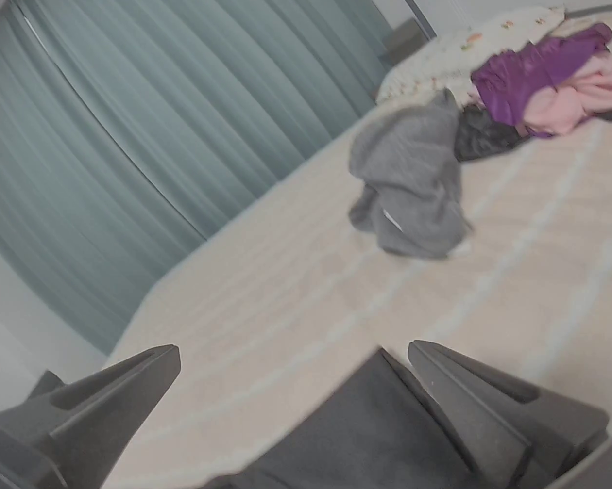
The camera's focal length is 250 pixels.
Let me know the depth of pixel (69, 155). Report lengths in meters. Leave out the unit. 1.121
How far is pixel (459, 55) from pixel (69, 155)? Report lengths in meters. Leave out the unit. 2.006
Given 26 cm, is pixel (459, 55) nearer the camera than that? no
